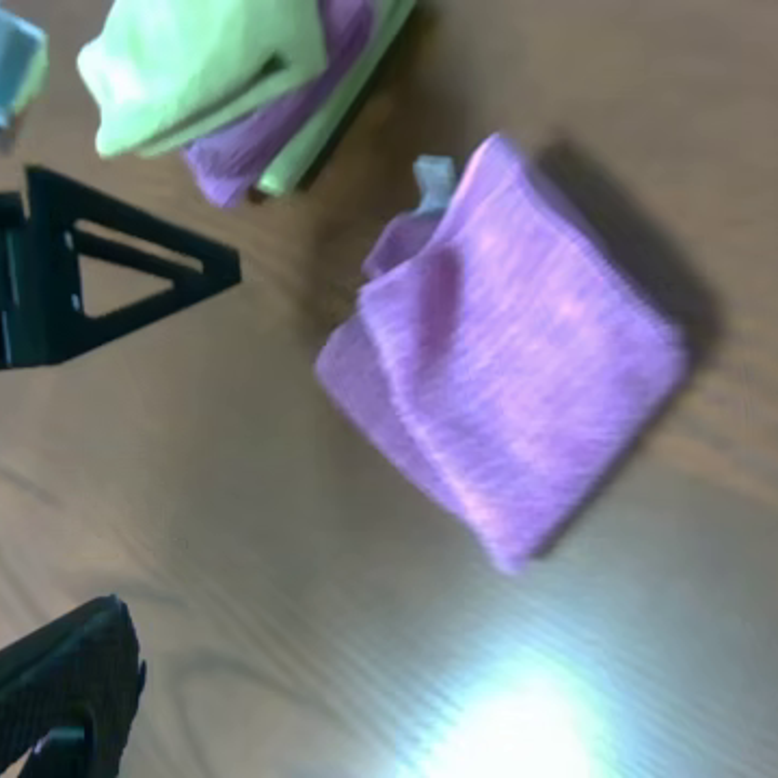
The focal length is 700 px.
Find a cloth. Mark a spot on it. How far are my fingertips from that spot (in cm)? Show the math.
Where the fingertips would meet: at (456, 643), depth ≈ 9.5 cm
Cloth: at (500, 368), depth ≈ 31.2 cm
Forward = object depth - fingertip depth = 31.2 - 9.5 = 21.7 cm
Right of the fingertips ≈ 1.9 cm
Down from the fingertips ≈ -4.3 cm
Distance = √(forward² + right² + down²) = √(21.7² + 1.9² + (-4.3)²) = 22.2 cm
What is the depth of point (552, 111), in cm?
36.5
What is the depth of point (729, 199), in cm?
31.0
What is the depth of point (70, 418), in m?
0.50
